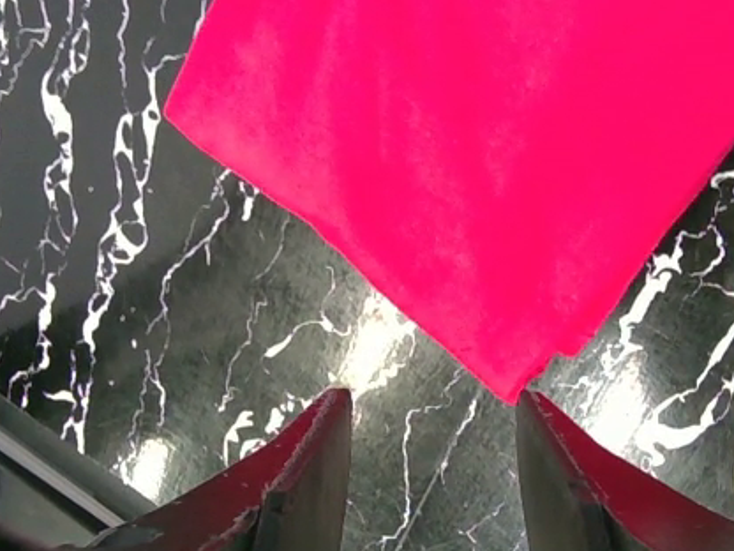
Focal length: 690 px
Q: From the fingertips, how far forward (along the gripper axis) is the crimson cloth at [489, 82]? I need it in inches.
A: ~6.4 inches
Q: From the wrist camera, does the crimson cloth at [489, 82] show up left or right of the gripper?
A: Right
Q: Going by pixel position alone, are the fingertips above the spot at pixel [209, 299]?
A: No
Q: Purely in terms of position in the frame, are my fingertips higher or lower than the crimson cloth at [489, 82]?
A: Lower
